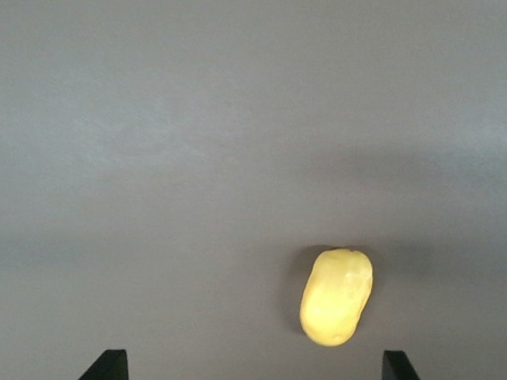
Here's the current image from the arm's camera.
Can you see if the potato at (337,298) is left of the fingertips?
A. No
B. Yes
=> A. No
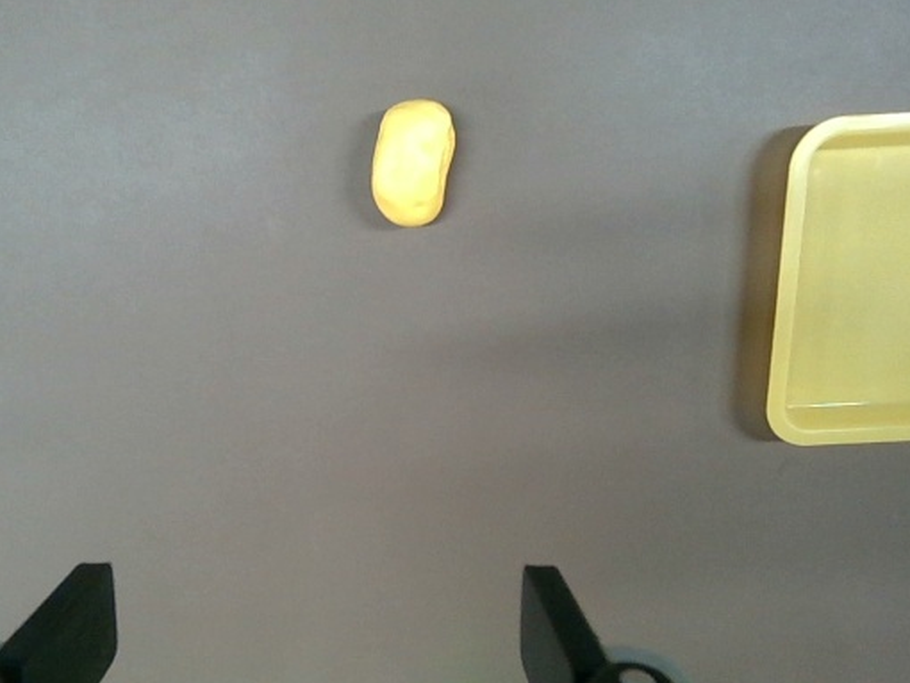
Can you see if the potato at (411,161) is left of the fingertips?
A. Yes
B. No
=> B. No
